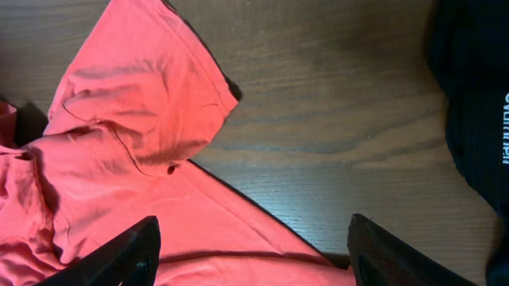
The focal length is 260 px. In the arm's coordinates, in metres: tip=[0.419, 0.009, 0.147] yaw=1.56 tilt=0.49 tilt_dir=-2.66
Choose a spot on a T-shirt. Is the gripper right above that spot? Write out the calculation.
T-shirt: at (144, 103)
Where the gripper would land: (292, 178)
Gap right in the picture ≈ -0.161 m
Gap up in the picture ≈ 0.075 m
Picture right, in the arm's axes = (cos(yaw), sin(yaw)) = (cos(1.56), sin(1.56)) = (0.011, 1.000)
Picture up, in the arm's axes = (-sin(yaw), cos(yaw)) = (-1.000, 0.011)
Move = gap right * picture right + gap up * picture up = -0.161 * (0.011, 1.000) + 0.075 * (-1.000, 0.011) = (-0.077, -0.160) m
Goal = tip + move = (0.419, 0.009) + (-0.077, -0.160) = (0.342, -0.151) m
Length of the move = sqrt((-0.077)^2 + (-0.160)^2) = 0.178 m
Lined up (within 0.02 m)? 0.178 >= 0.02, so no
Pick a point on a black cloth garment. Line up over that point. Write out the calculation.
Black cloth garment: at (469, 43)
Where the gripper would land: (292, 178)
Gap right in the picture ≈ 0.133 m
Gap up in the picture ≈ 0.109 m
Picture right, in the arm's axes = (cos(yaw), sin(yaw)) = (cos(1.56), sin(1.56)) = (0.011, 1.000)
Picture up, in the arm's axes = (-sin(yaw), cos(yaw)) = (-1.000, 0.011)
Move = gap right * picture right + gap up * picture up = 0.133 * (0.011, 1.000) + 0.109 * (-1.000, 0.011) = (-0.108, 0.134) m
Goal = tip + move = (0.419, 0.009) + (-0.108, 0.134) = (0.311, 0.143) m
Length of the move = sqrt((-0.108)^2 + 0.134^2) = 0.172 m
Lined up before moving (within 0.02 m)? 0.172 >= 0.02, so no
